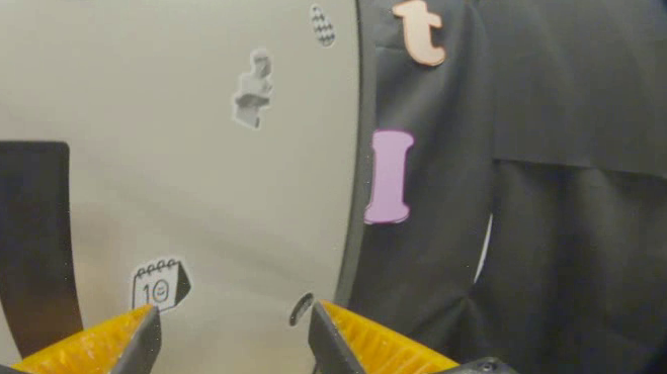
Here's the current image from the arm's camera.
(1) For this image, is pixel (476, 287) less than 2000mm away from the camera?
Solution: yes
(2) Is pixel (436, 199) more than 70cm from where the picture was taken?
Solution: yes
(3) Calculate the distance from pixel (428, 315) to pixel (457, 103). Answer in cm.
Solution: 82.5cm
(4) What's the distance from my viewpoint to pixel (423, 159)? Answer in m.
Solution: 0.974m
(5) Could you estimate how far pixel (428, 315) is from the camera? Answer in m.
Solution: 1.076m
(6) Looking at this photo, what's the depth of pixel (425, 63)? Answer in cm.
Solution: 93.2cm
